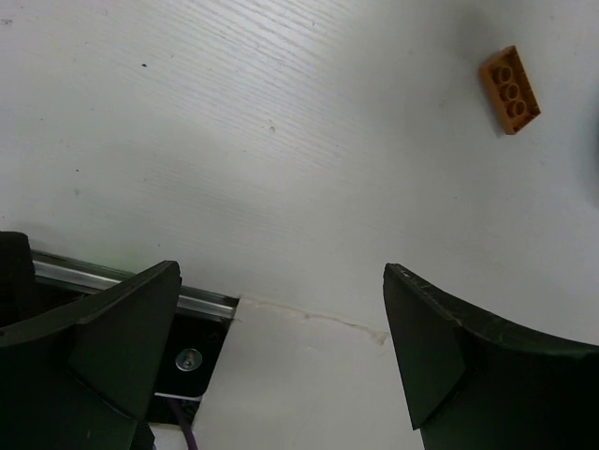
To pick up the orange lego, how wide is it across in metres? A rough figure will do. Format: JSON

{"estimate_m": 0.04}

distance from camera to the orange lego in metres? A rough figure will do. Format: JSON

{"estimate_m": 0.30}

